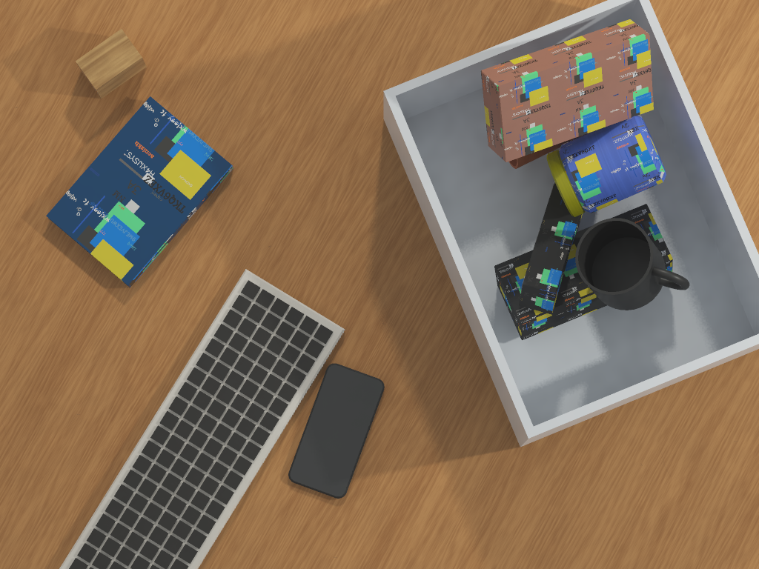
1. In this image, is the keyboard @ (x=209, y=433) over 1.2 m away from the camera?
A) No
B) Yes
B)
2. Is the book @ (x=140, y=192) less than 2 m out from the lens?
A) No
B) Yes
A)
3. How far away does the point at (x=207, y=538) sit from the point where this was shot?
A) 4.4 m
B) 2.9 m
B)
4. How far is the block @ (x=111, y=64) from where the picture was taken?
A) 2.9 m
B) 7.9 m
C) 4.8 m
A)
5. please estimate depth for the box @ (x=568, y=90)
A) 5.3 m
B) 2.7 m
B)
